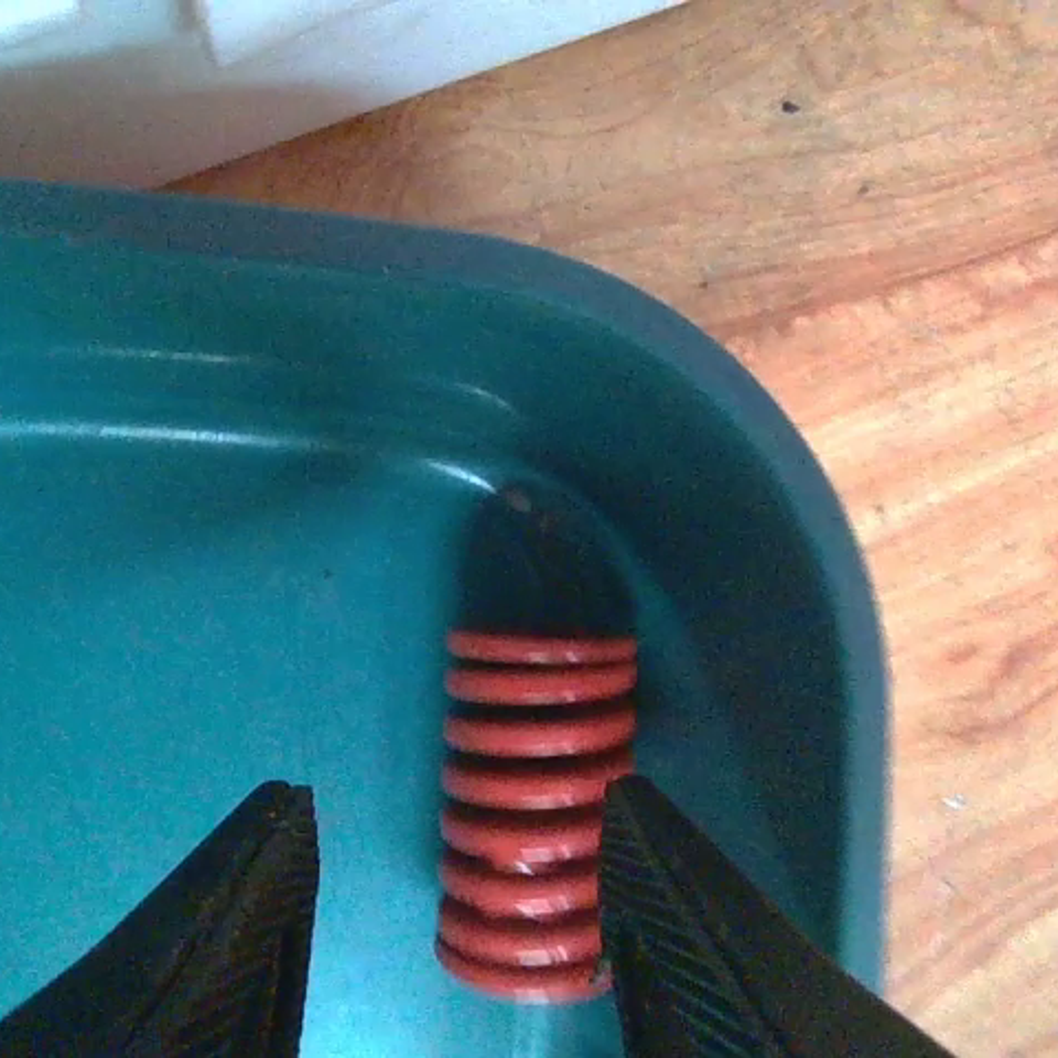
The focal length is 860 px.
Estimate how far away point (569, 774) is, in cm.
12.3
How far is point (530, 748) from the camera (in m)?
0.123
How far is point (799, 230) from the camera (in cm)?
16.0
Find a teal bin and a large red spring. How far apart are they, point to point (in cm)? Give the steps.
Teal bin: pixel (124, 472), depth ~ 13.7 cm
Large red spring: pixel (541, 726), depth ~ 12.4 cm
Gap in the image plane ~ 7.5 cm
Depth gap = 13.7 - 12.4 = 1.3 cm
Straight-line distance = sqrt(gap in the image plane**2 + depth gap**2) = sqrt(7.5**2 + 1.3**2) = 7.6 cm
